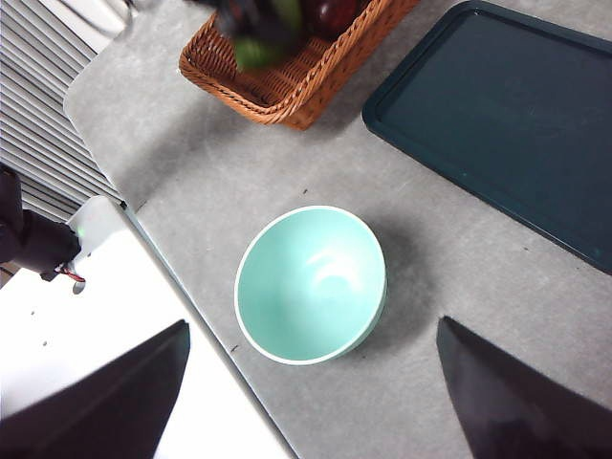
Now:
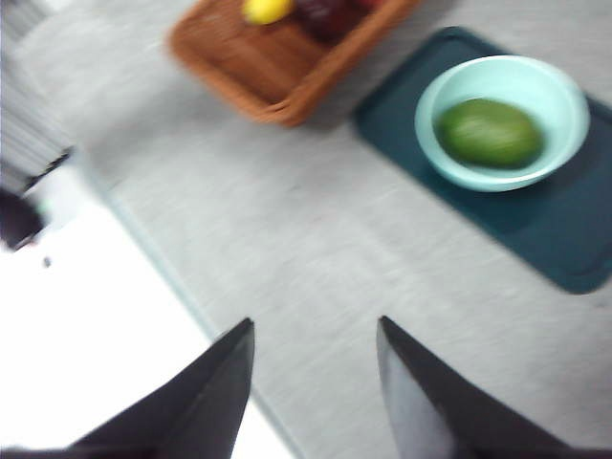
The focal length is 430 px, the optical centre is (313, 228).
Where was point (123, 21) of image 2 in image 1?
[150, 55]
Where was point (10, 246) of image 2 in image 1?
[43, 277]
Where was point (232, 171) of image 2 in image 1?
[245, 181]
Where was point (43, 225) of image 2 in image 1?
[75, 251]
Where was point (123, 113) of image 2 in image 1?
[148, 138]
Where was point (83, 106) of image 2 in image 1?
[114, 137]
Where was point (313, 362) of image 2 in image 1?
[327, 377]
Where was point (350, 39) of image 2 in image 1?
[349, 26]
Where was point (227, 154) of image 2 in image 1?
[240, 165]
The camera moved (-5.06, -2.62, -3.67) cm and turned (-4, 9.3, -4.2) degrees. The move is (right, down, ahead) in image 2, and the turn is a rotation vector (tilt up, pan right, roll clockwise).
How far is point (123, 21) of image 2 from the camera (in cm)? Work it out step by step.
In image 1: (150, 55)
Lens distortion: small
Without the rotation = (150, 55) rotated by (4, -9.3, 4.2) degrees = (73, -12)
Parallax in x = 73 - 123 = -50 px
Pixels from centre = 73 - 313 = -240 px
Depth = (focal length × move right - pixels from centre × move ahead) / parallax = (430 × (-5.06) - (-240) × (-3.67)) / (-50) = (-2175.8 - 880.8) / (-50) = -3056.6 / (-50) = 61.1 cm
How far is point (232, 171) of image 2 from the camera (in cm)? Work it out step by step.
In image 1: (245, 181)
Lens distortion: small
Without the rotation = (245, 181) rotated by (4, -9.3, 4.2) degrees = (175, 140)
Parallax in x = 175 - 232 = -57 px
Pixels from centre = 175 - 313 = -138 px
Depth = (focal length × move right - pixels from centre × move ahead) / parallax = (430 × (-5.06) - (-138) × (-3.67)) / (-57) = (-2175.8 - 506.46) / (-57) = -2682.26 / (-57) = 47.1 cm
